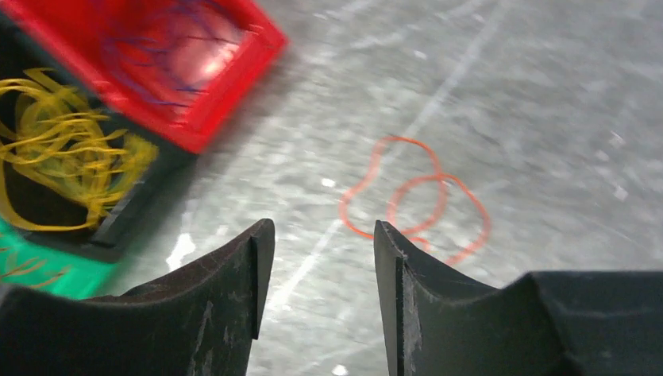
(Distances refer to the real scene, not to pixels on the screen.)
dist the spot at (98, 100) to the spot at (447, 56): 26.6 cm
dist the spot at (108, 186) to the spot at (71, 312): 31.5 cm
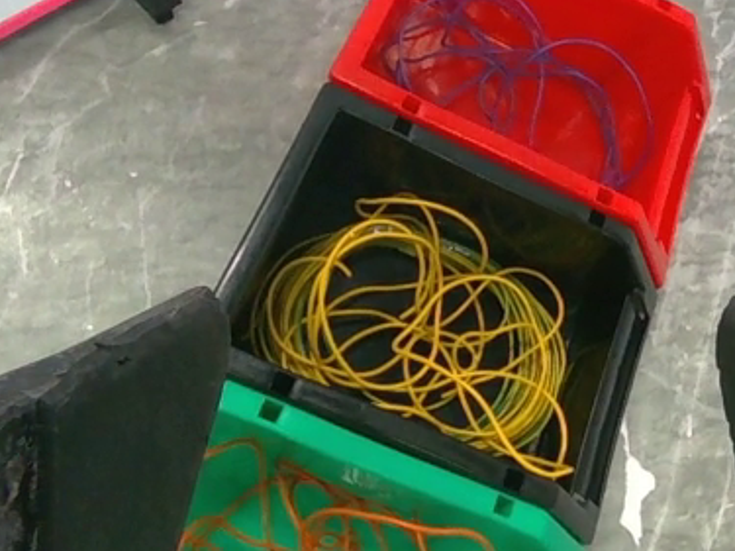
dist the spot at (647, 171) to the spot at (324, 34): 17.9 cm
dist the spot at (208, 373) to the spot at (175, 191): 26.1 cm
